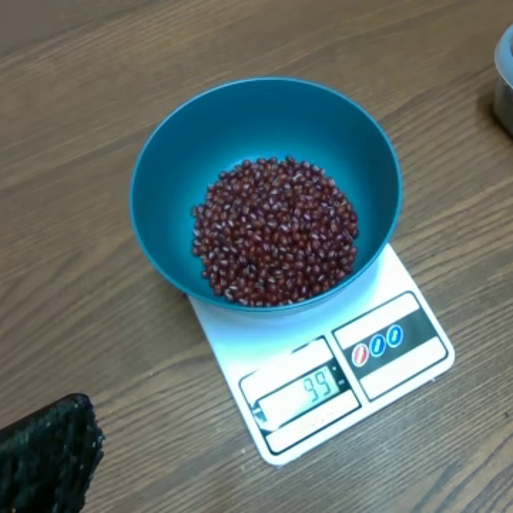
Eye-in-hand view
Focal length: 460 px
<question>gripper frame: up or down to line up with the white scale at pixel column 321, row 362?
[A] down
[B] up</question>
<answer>A</answer>
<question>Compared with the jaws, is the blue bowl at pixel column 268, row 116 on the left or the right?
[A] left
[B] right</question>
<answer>A</answer>
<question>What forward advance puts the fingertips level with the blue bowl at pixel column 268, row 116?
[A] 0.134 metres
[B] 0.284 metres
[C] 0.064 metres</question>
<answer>B</answer>
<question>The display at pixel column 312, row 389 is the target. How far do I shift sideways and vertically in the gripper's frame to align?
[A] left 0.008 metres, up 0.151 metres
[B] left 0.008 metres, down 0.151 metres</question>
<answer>B</answer>
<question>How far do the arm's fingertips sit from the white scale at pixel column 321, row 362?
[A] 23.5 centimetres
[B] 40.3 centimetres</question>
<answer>A</answer>
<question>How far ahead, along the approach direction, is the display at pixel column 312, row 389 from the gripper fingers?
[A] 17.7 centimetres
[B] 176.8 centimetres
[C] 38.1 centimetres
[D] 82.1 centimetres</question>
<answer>A</answer>
